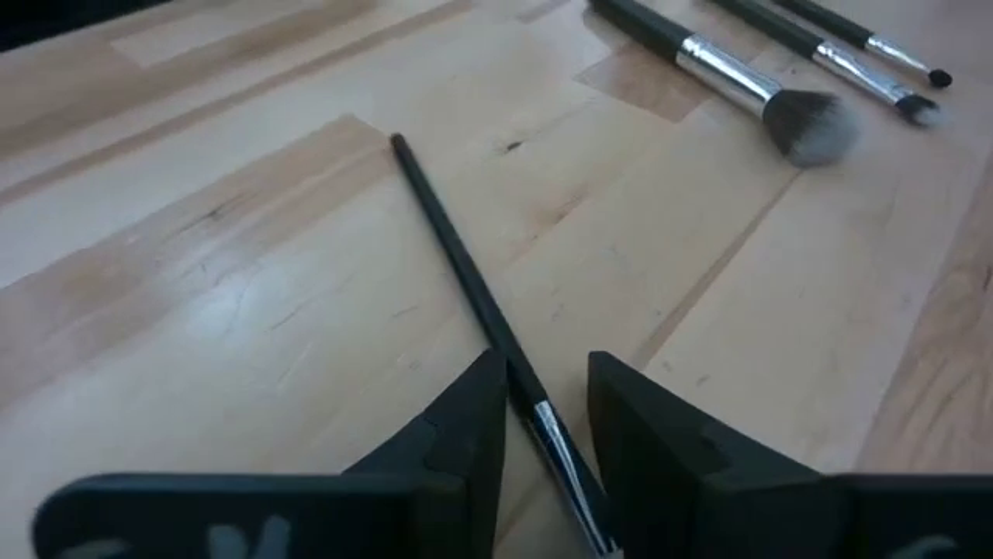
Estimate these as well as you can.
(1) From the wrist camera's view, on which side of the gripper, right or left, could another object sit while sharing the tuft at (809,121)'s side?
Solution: Right
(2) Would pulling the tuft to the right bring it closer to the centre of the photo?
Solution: No
